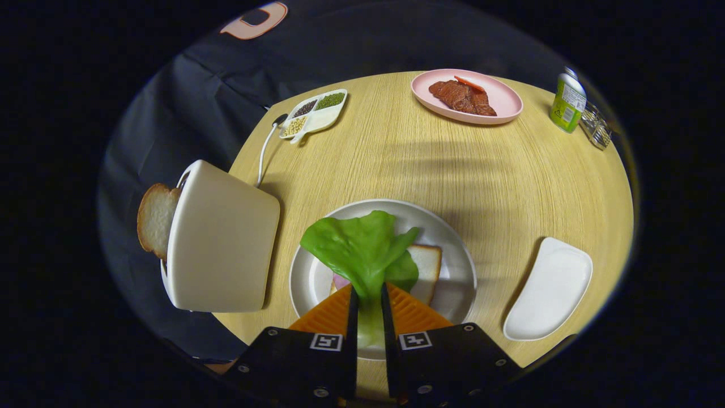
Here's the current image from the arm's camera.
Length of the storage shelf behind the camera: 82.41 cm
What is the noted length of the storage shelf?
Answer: The storage shelf is noted as 82.41 cm long.
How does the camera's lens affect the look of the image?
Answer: It gives a wide fisheye view with curved edges and dark corners.
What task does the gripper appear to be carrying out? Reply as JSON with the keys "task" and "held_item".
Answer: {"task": "making a sandwich", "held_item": "lettuce leaf"}
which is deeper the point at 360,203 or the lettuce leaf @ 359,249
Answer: point at 360,203
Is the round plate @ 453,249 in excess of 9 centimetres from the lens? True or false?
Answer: True.
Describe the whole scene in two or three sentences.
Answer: A gripper with orange fingers holds a green leaf over a sandwich on a plate, on a light wood-patterned table. A cream toaster with bread sticking out stands on the left, and an empty white dish lies on the right. Toward the back are a divided dish of seasonings, a pink plate of reddish-brown food and a green-labelled container.
